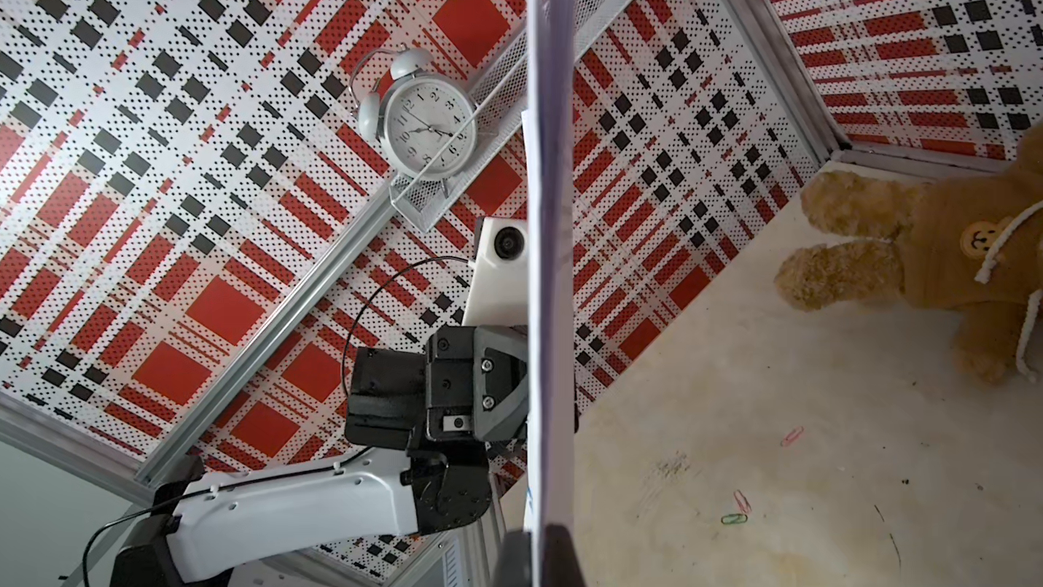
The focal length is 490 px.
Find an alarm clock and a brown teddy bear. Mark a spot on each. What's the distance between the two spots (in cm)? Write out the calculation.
Alarm clock: pixel (422, 117), depth ≈ 55.5 cm
Brown teddy bear: pixel (990, 248), depth ≈ 40.4 cm
Difference in the image plane ≈ 52.5 cm
Depth difference = 55.5 - 40.4 = 15.1 cm
Straight-line distance = √(difference in the image plane² + depth difference²) = √(52.5² + 15.1²) = 54.6 cm
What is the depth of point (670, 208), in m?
0.762
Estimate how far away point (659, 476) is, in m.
0.606
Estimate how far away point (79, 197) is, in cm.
56.9
